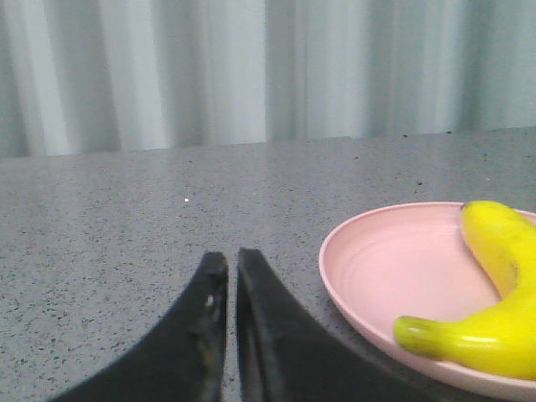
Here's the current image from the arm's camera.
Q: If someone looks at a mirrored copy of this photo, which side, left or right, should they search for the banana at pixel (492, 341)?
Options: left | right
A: left
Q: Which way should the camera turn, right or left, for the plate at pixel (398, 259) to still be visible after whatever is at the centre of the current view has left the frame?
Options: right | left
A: right
